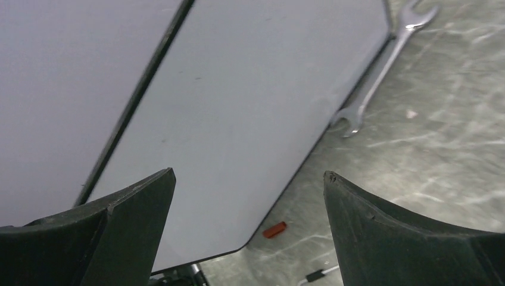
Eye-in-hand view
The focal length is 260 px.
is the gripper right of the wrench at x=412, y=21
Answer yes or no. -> no
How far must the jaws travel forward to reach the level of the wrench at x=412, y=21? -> I'd say 11.2 inches.
